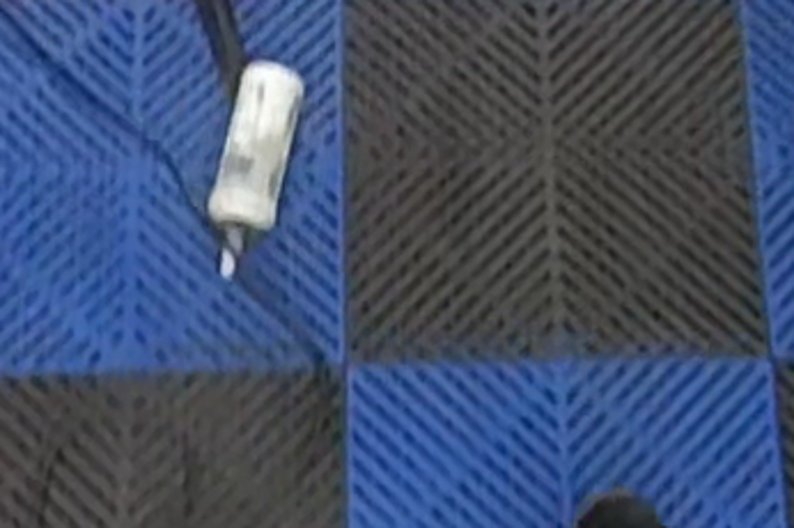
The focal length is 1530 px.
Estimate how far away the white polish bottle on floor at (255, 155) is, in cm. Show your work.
Edges: (277, 62), (226, 279)
Actual size ≈ 20.5 cm
Size in pixels = √((277 − 226)² + (279 − 62)²) = 223 px
Depth = focal length × actual size / size in pixels = 1530 × 20.5 / 223 = 140.7 cm
